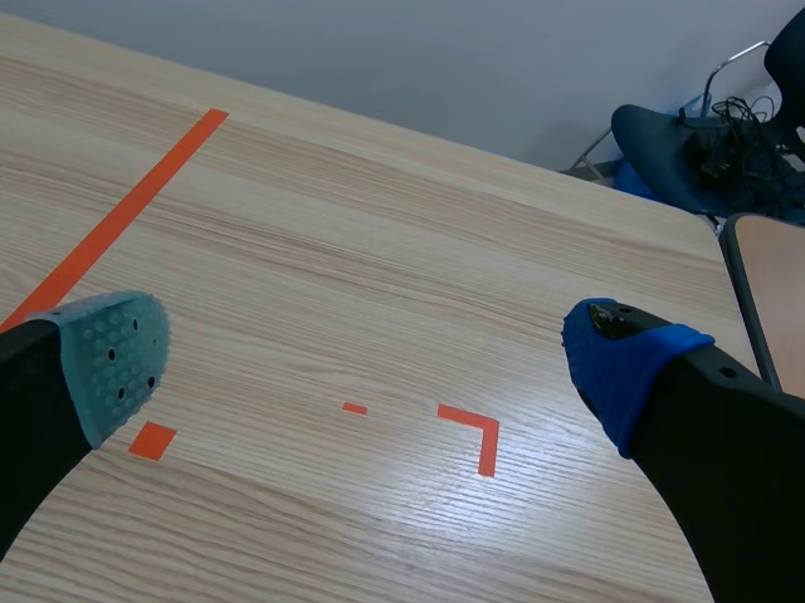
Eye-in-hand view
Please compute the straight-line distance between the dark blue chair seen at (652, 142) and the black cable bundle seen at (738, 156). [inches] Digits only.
8.4

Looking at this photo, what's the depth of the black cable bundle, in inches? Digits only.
48.0

